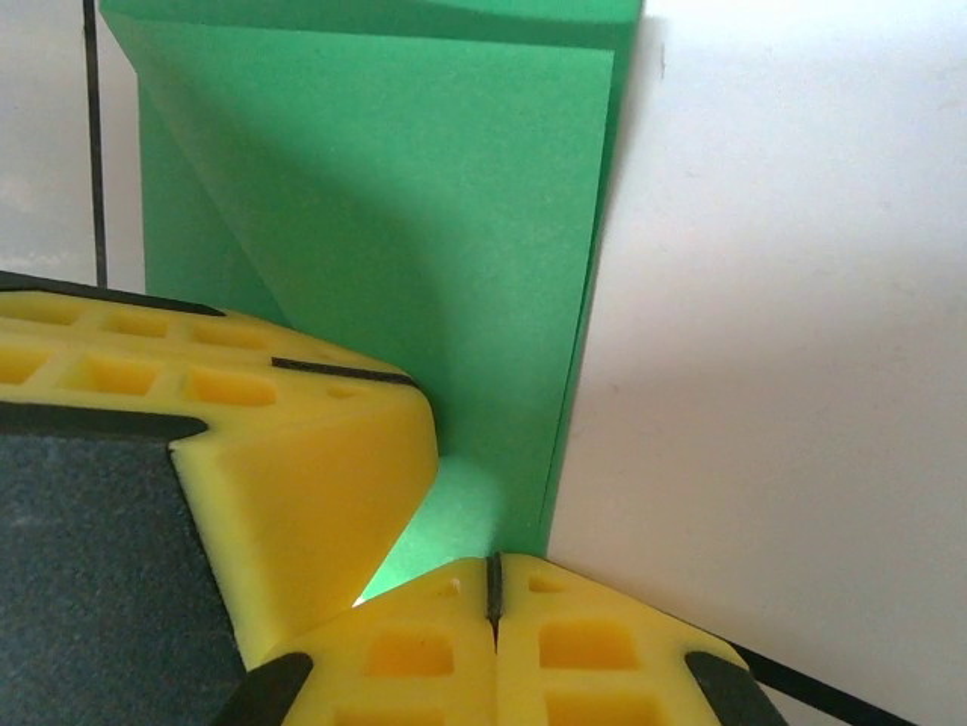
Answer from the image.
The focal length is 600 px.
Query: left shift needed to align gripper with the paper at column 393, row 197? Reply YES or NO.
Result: YES
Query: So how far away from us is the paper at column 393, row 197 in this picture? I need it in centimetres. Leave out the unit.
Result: 8.5
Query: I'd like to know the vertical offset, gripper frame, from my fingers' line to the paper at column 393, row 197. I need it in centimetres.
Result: up 5.6
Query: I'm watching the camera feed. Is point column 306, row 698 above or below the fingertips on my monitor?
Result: below
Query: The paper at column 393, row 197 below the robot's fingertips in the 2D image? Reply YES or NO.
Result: NO
